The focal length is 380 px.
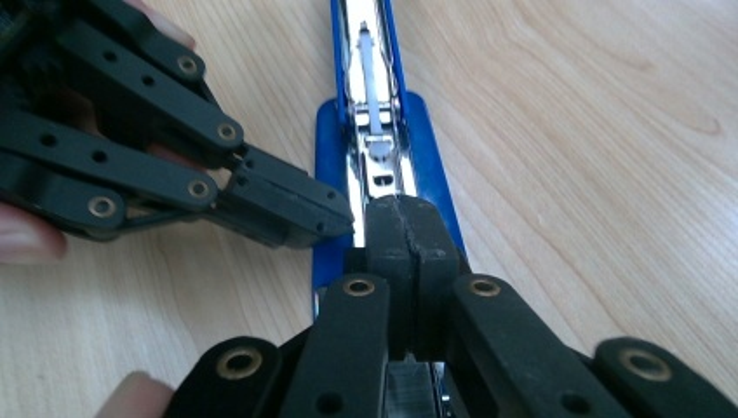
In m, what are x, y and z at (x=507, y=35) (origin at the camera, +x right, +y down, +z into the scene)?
(0.071, -0.088, 0.193)

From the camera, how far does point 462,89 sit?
0.589 feet

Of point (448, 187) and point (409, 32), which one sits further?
point (409, 32)

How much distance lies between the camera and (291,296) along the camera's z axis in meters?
0.143

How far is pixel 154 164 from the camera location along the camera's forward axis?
0.097m

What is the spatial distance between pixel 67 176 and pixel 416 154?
0.112 meters

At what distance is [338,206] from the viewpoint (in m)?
0.121

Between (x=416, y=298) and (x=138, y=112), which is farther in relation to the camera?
(x=138, y=112)

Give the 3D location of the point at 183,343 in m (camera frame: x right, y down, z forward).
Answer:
(-0.068, 0.050, 0.138)

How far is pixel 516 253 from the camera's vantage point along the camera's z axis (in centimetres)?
14.7

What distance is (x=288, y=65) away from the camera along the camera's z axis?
190 mm

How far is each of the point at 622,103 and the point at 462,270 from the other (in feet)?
0.490

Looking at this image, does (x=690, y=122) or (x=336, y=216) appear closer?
(x=336, y=216)

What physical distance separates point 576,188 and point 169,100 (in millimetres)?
152

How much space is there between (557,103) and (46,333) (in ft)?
0.762

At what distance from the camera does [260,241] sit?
0.120 metres

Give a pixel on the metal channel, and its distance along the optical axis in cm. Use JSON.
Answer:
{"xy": [375, 166], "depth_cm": 11.5}

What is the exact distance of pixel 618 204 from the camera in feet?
0.502
